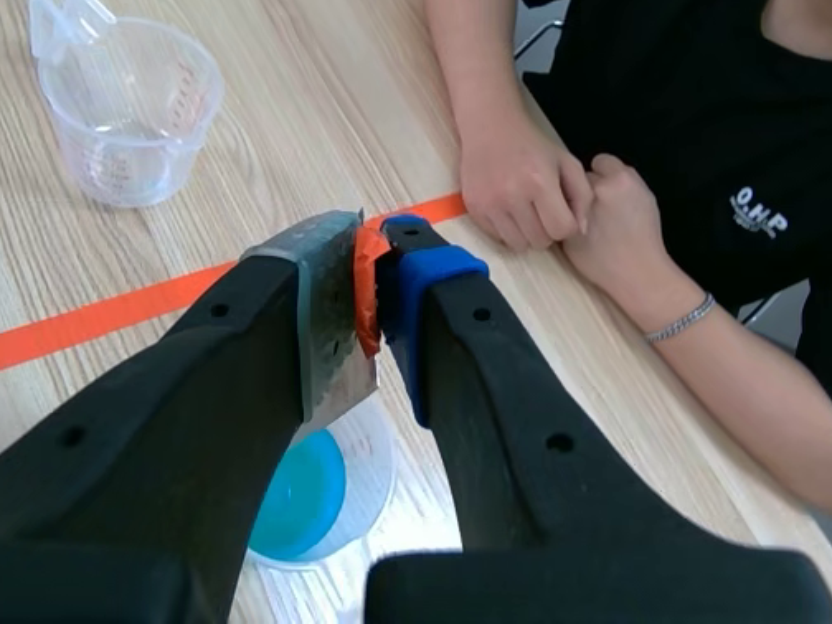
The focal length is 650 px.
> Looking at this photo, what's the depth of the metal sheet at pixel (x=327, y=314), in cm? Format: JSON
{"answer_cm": 11.3}
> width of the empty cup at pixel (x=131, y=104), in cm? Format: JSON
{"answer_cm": 9.1}
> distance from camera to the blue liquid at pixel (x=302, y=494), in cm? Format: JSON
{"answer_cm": 35.4}
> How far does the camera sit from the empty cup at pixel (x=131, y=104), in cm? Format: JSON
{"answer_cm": 42.1}
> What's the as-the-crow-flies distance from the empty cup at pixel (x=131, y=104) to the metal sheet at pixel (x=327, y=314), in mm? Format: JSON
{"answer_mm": 368}
